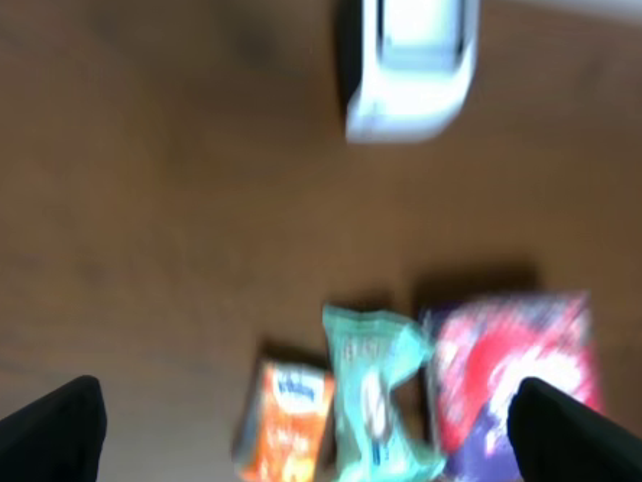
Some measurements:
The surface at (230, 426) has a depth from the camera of 33.0 cm.
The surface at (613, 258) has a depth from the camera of 47.3 cm.
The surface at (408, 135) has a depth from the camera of 40.8 cm.
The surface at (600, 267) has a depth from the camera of 46.6 cm.
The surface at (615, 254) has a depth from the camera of 47.5 cm.
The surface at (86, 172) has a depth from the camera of 31.9 cm.
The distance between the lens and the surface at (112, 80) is 33.2 cm.
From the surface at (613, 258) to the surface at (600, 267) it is 2.0 cm.
